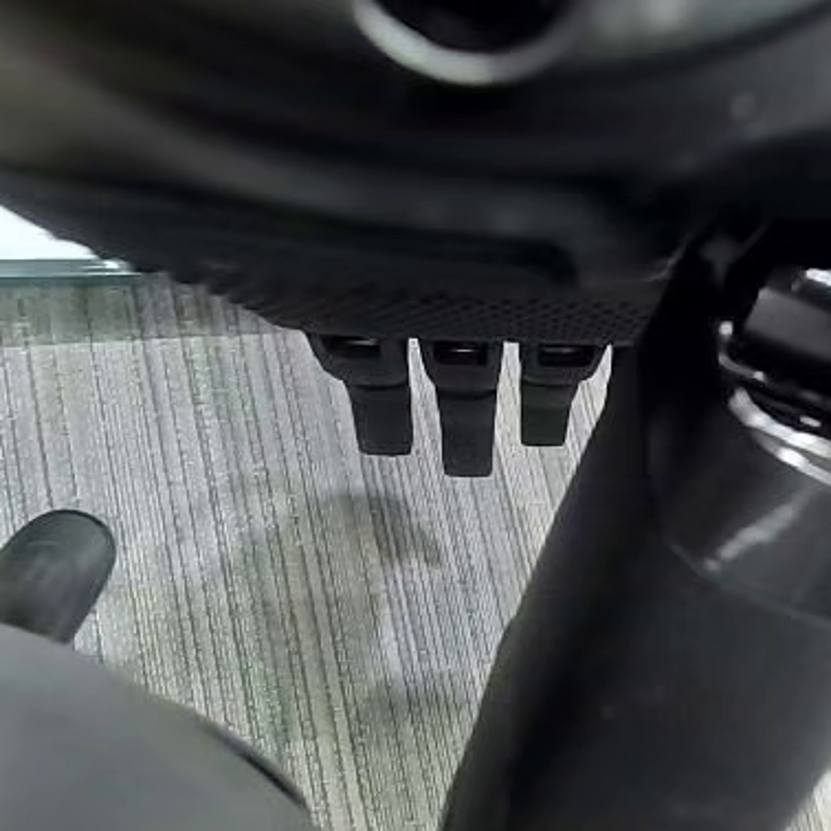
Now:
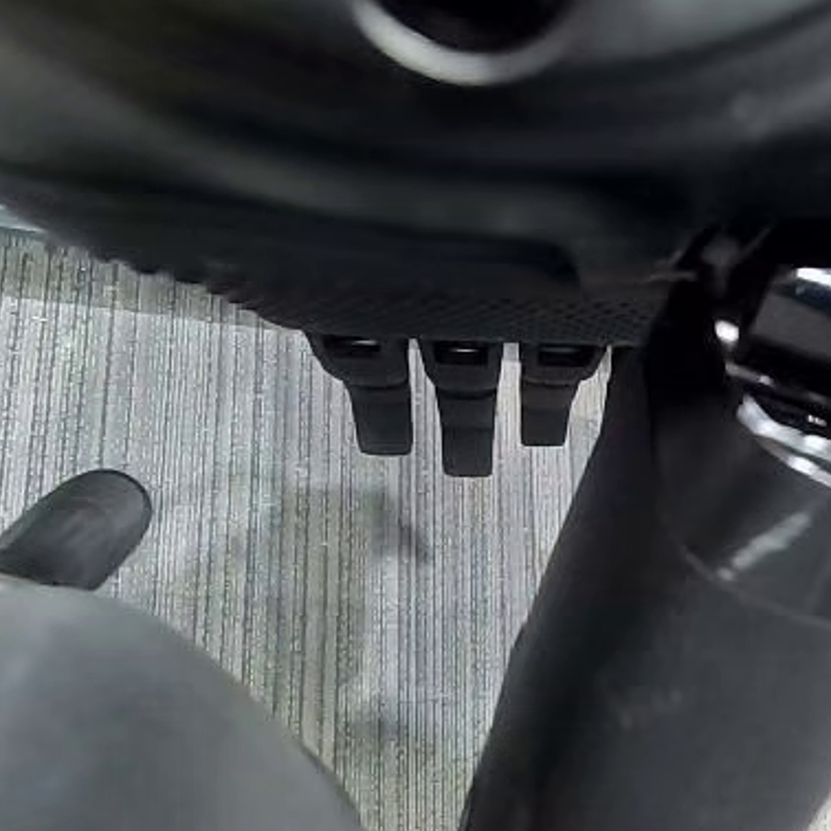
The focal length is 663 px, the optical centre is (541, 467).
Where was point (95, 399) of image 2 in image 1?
[30, 441]
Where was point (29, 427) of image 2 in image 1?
out of view
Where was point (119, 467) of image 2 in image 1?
[72, 505]
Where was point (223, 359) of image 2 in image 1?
[155, 376]
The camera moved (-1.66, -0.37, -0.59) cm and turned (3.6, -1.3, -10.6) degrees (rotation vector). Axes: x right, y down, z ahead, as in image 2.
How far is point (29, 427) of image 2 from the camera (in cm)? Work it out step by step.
Same point in image 1: out of view, so can't triangulate
Estimated depth ≈ 47.5 cm
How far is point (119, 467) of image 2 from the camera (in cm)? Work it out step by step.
Same point in image 1: (72, 505)
Lens distortion: small
Without the rotation = (72, 505) rotated by (-3.6, 1.3, 10.6) degrees = (91, 461)
Shift in x = 91 − 119 = -28 px
Pixels from centre = 91 − 541 = -450 px
Depth = (focal length × move right − pixels from centre × move ahead) ÷ shift = (663 × (-1.66) − (-450) × (-0.59)) ÷ (-28) = (-1100.58 − 265.5) ÷ (-28) = -1366.08 ÷ (-28) = 48.8 cm
